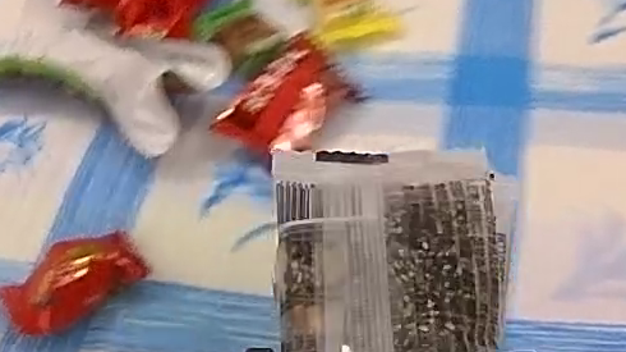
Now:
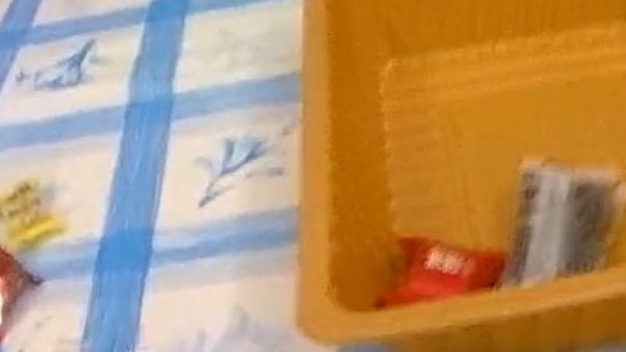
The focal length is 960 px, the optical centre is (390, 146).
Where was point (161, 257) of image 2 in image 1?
[546, 100]
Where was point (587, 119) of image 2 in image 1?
out of view
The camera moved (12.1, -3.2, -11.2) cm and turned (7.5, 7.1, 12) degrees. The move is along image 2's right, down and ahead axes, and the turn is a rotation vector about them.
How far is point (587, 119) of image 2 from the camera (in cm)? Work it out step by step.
Same point in image 1: out of view, so can't triangulate
Depth: about 47.2 cm
